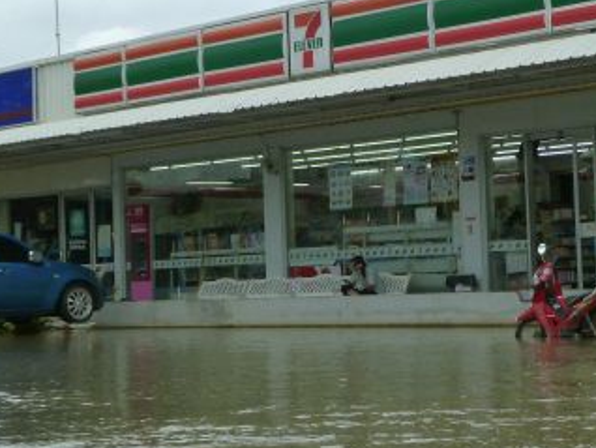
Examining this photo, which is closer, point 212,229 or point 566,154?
point 566,154

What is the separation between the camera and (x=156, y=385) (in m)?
12.1

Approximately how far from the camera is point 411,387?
10.9m

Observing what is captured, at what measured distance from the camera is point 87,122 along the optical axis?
90.5ft

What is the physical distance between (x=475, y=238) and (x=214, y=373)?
31.9 feet

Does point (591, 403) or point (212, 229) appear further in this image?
point (212, 229)

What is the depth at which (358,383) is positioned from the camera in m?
11.4

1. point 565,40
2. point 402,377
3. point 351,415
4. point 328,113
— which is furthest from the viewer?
point 328,113

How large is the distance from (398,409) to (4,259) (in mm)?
15967

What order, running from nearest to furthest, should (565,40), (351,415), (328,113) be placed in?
(351,415), (565,40), (328,113)

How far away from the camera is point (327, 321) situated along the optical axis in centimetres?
2357

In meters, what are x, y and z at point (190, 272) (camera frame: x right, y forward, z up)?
(-2.12, 27.81, -0.95)

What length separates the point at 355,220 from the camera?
2437 cm

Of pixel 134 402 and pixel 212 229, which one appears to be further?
pixel 212 229

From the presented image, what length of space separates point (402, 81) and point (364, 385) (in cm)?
1023

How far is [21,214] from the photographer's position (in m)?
32.4

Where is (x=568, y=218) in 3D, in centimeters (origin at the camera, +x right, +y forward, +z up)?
(402, 2078, 8)

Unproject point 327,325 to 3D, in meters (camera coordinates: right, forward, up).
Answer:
(0.48, 23.34, -1.67)

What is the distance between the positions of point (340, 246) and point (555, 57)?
7.15 meters

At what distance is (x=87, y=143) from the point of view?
28403mm

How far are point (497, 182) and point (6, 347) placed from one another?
25.8ft

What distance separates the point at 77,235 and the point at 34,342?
30.6ft

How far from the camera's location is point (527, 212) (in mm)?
21361
